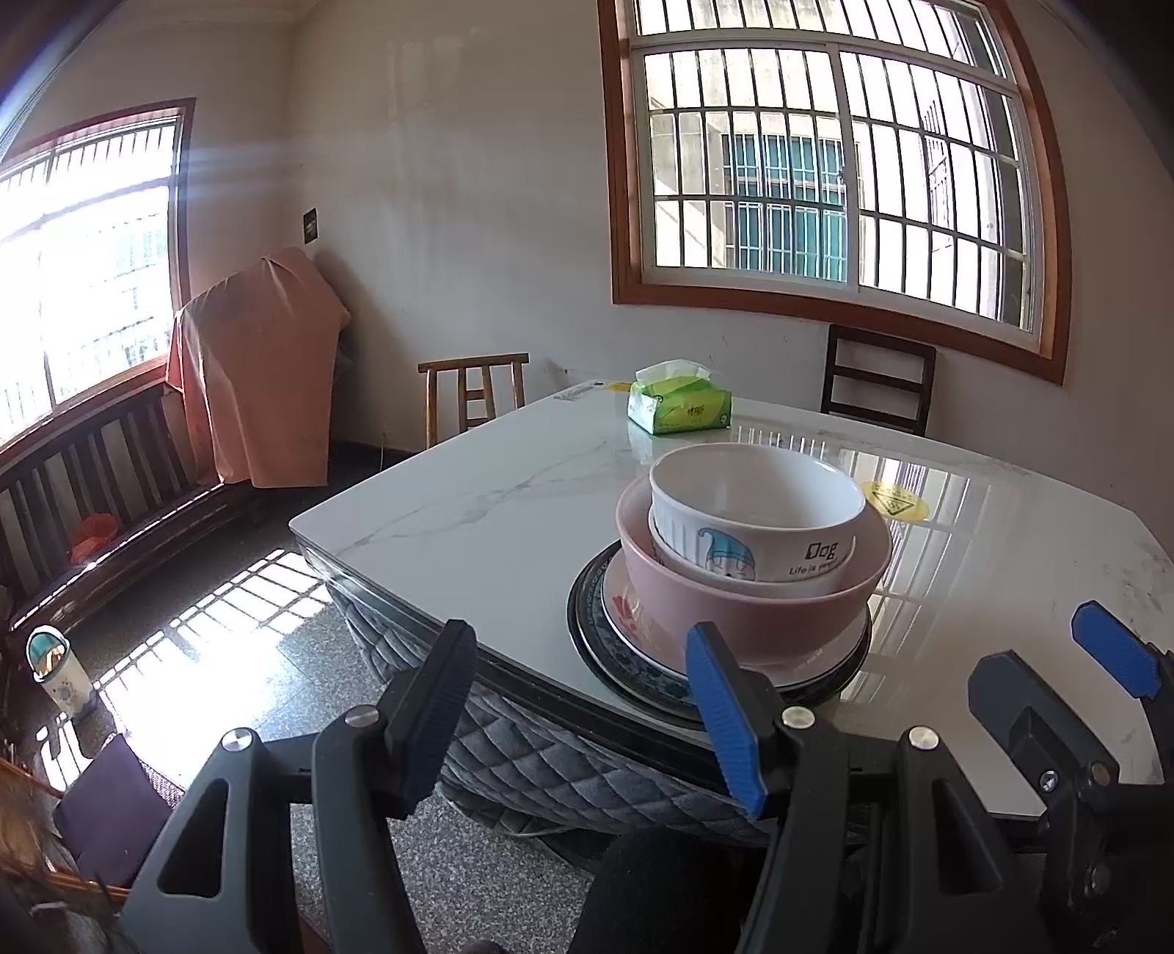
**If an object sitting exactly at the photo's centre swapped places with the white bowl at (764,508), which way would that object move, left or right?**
right

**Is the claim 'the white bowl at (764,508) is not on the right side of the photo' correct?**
no

